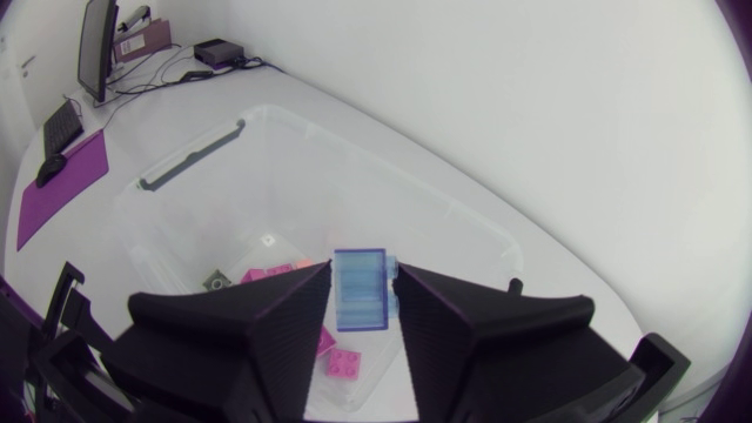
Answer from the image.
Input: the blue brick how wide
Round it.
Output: 2 centimetres.
